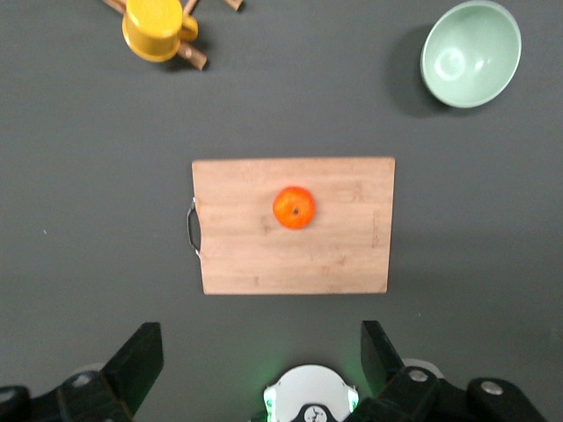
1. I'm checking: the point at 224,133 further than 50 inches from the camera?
no
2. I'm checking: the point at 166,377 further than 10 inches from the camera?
yes
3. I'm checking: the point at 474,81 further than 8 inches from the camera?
yes
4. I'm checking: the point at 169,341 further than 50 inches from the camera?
no
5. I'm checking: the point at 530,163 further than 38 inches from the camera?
no
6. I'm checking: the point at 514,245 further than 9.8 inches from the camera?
yes
